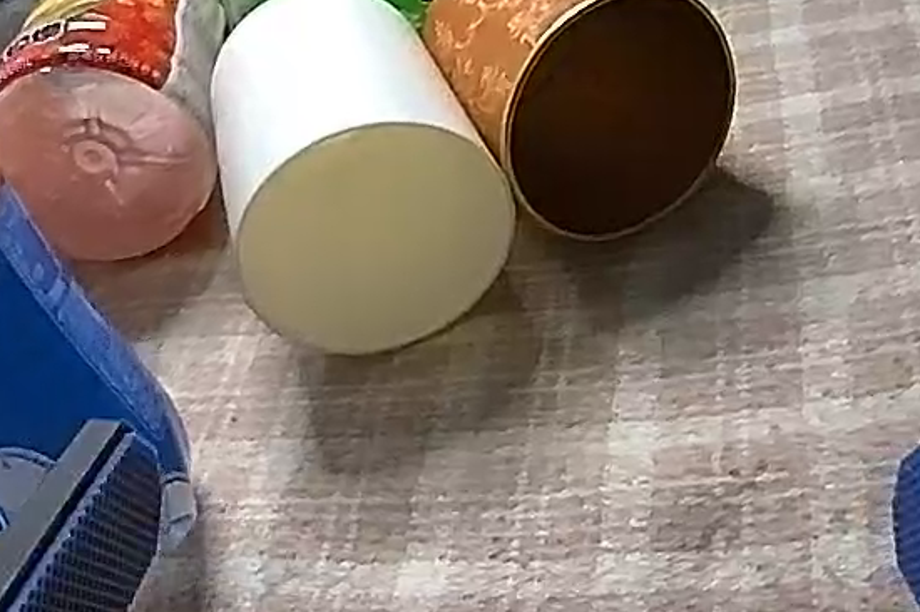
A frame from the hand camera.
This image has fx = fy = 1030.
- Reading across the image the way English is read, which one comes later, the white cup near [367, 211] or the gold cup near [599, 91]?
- the gold cup
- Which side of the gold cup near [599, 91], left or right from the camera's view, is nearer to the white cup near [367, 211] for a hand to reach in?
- left
